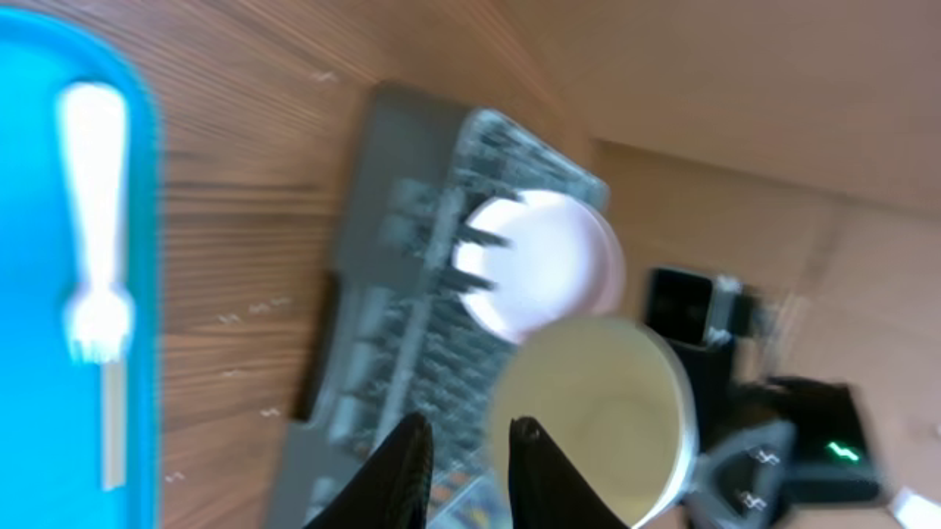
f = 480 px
> Determine, in the wrist camera frame, whether the TCP must shift up or down to point straight at the teal tray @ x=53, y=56. Answer in a sentence.
Seen from the hand camera, aiming at the teal tray calls for a shift up.
> Lateral offset, tool tip to the teal tray? Answer in a sentence.
With respect to the gripper tips, the lateral displacement of the teal tray is 7.6 inches to the left.
> gripper pushed 16 inches where it points... still short of the teal tray?
no
